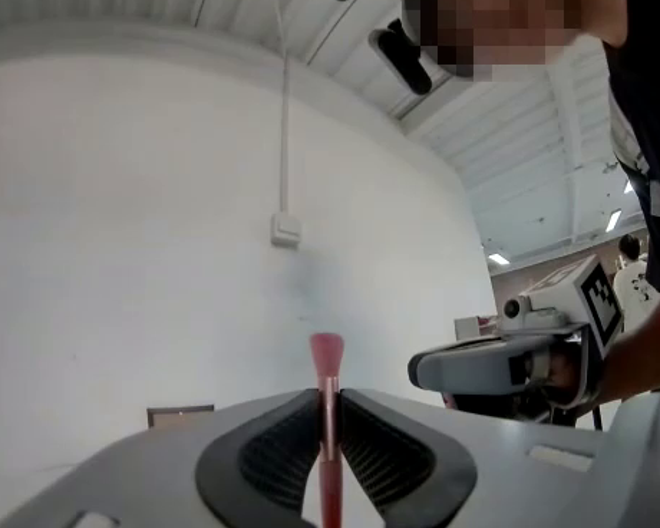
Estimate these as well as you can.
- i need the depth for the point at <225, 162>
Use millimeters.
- Roughly 648 mm from the viewpoint.
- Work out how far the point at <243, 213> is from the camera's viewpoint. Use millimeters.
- Close to 632 mm.
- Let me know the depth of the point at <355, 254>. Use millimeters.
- The depth is 833 mm.
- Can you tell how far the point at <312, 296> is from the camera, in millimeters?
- Estimated at 673 mm.
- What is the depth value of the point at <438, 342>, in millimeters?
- Roughly 984 mm from the viewpoint.
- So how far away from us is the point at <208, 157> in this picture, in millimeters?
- Somewhere near 620 mm.
